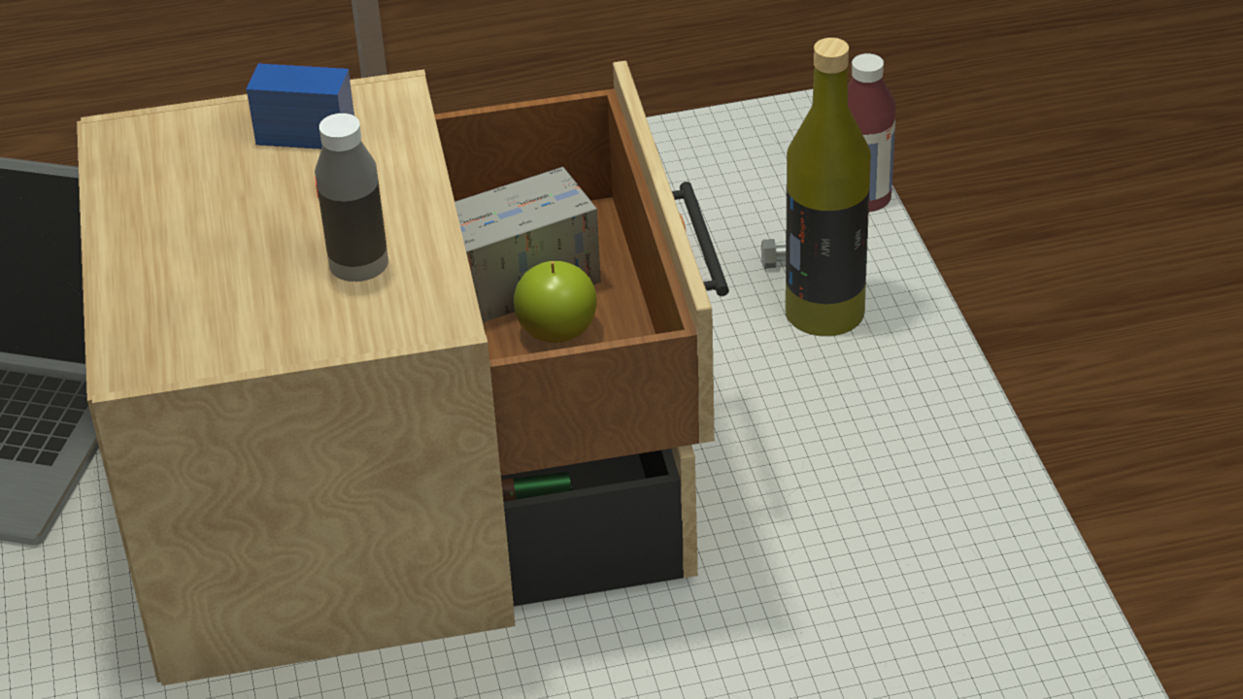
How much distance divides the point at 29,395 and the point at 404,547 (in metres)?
0.50

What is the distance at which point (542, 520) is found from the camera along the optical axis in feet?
6.41

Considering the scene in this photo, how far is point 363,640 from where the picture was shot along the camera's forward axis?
198.2 cm

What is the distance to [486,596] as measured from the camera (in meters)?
1.98

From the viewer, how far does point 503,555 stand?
76.77 inches

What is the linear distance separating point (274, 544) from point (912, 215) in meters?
2.09

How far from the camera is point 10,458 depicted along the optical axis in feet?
7.10

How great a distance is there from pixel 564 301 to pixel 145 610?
16.52 inches

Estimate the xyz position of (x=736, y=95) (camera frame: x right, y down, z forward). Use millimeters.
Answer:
(195, -431, 4079)

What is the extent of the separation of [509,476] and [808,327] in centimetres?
33.7

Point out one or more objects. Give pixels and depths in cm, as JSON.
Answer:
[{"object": "bottle", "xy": [827, 206], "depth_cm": 216.7}, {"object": "block", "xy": [295, 103], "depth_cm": 196.5}]

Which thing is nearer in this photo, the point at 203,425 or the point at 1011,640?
the point at 203,425

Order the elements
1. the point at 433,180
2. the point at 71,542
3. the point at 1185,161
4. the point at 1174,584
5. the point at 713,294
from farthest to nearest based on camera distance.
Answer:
the point at 1185,161 → the point at 1174,584 → the point at 713,294 → the point at 71,542 → the point at 433,180

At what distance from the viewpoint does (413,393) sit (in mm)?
1819

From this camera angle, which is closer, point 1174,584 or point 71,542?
point 71,542

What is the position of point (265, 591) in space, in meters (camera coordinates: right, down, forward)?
(-0.285, 0.194, 1.924)

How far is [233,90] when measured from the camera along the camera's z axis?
13.601 feet

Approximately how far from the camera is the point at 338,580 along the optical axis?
1.93m
